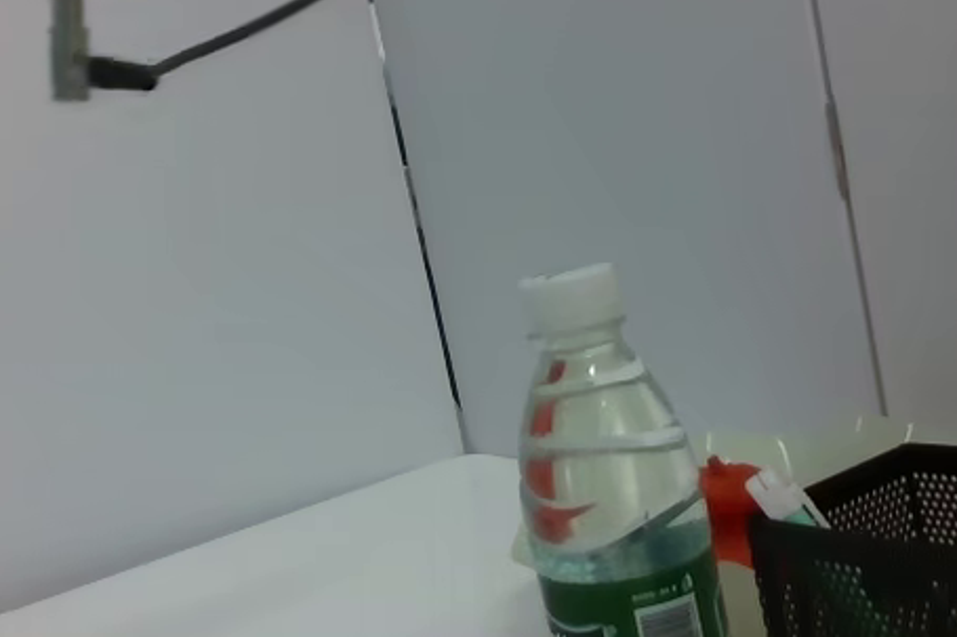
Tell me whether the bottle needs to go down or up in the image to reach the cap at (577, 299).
Up
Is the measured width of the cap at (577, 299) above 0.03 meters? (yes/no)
No
